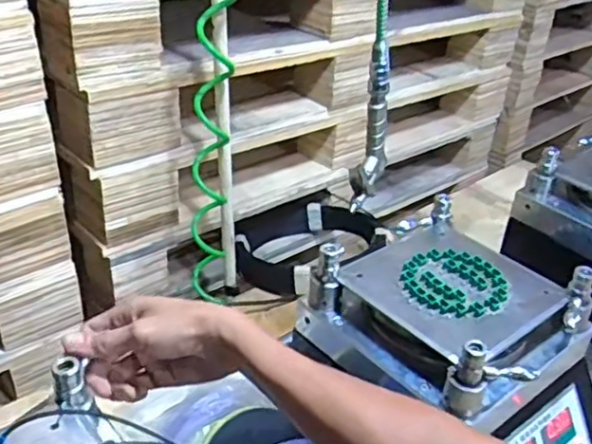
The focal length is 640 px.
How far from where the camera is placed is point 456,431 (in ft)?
1.196

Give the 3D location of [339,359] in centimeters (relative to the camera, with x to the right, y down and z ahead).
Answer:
(4.4, 13.8, 64.0)

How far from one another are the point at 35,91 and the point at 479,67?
0.976 m

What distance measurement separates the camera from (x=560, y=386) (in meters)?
0.628

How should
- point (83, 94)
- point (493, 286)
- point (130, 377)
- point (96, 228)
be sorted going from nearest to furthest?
point (130, 377), point (493, 286), point (83, 94), point (96, 228)

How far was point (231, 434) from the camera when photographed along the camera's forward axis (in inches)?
26.38

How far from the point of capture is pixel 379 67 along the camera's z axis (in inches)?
26.78

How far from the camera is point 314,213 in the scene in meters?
1.233

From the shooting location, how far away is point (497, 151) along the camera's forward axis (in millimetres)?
1614

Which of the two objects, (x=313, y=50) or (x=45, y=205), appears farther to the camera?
(x=313, y=50)

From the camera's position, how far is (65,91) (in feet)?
2.854

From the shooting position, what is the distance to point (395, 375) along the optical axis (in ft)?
1.886

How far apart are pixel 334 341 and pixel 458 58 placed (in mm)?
984

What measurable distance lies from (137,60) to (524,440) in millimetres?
658

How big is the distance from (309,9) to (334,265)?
61.1 cm

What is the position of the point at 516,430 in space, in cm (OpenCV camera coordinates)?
(21.3, 20.1, 60.5)

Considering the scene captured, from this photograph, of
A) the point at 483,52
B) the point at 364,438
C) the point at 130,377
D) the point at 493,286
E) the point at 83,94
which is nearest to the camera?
the point at 364,438

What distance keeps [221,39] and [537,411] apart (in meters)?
0.594

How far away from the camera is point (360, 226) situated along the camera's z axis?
46.04 inches

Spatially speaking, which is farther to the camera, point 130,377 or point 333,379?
point 130,377

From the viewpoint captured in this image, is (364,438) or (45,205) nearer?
(364,438)

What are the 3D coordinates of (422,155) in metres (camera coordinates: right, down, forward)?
(0.305, -0.160, 1.539)

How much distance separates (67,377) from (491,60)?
1229 mm
